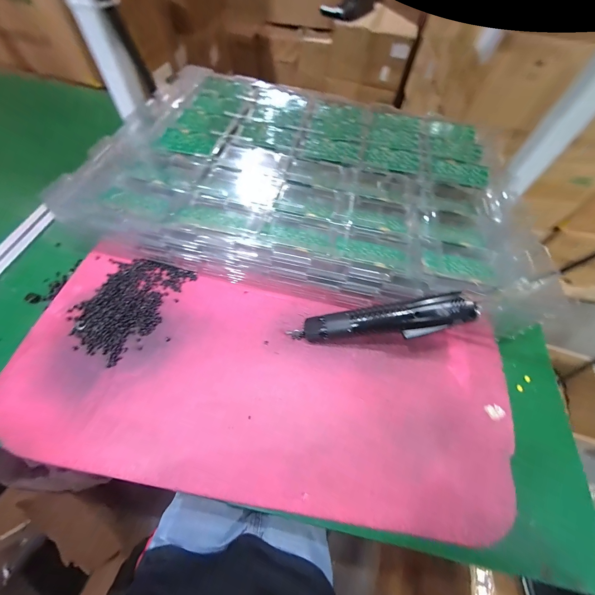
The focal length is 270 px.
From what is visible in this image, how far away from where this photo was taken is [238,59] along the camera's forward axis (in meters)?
1.702

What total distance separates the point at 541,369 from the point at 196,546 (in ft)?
1.785

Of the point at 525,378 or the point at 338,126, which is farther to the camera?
the point at 338,126

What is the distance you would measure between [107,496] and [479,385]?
1.055m

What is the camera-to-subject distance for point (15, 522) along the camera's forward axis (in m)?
0.691

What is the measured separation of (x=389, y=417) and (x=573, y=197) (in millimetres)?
1078

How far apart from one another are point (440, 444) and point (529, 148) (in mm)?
502

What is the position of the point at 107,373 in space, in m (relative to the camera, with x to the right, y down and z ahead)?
(-0.231, 0.093, 0.325)

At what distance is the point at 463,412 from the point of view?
1.070 ft

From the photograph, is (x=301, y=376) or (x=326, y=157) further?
(x=326, y=157)

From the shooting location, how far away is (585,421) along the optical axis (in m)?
1.007

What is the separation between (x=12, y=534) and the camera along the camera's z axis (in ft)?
2.253

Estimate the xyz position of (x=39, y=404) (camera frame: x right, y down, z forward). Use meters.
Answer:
(-0.294, 0.121, 0.303)

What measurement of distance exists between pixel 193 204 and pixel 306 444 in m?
0.351

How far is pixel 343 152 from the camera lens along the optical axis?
1.540 feet

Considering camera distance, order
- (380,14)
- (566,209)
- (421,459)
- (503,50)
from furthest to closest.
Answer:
(380,14) > (566,209) > (503,50) > (421,459)

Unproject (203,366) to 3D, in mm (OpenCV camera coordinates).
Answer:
(-120, 88, 340)

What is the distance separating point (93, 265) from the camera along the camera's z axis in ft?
1.317

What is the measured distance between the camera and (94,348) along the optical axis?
338 millimetres

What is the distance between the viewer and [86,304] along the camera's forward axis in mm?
367

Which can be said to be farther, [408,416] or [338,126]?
[338,126]

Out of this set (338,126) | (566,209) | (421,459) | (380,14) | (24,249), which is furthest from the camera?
(380,14)

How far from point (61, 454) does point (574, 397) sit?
5.107 ft
